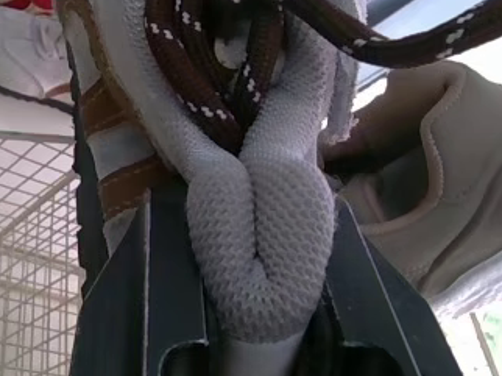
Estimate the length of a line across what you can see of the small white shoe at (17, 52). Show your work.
Actual size: about 6.6 cm
Opposite edges: (6, 94), (28, 12)
Size in the image = sqrt((28 - 6)^2 + (94 - 12)^2) = 85 px
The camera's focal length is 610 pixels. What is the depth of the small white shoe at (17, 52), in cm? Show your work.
Distance = focal length * actual size / size in the image = 610 * 6.6 / 85 = 47.4 cm
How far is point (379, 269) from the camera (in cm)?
6.7
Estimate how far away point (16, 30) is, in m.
0.444
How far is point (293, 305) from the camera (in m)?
0.063
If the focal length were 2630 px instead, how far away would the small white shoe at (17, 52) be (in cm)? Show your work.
Distance = focal length * actual size / size in the image = 2630 * 6.6 / 85 = 204.2 cm
